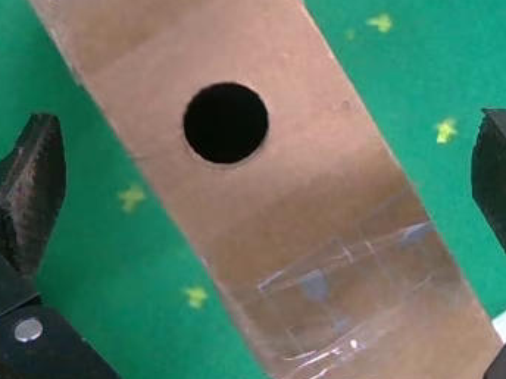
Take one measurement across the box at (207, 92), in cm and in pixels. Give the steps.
Physical size ≈ 5.0 cm
Opposite edges: (123, 145), (315, 25)
Apparent size = √((315 - 123)² + (145 - 25)²) = 226 px
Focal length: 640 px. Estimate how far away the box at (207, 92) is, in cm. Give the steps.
Distance = focal length · physical size / apparent size = 640 · 5.0 / 226 = 14.2 cm
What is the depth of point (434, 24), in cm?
41.2
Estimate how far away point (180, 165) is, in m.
0.143
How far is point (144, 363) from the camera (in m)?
0.405
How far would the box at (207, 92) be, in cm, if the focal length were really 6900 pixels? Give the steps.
Distance = focal length · physical size / apparent size = 6900 · 5.0 / 226 = 152.7 cm
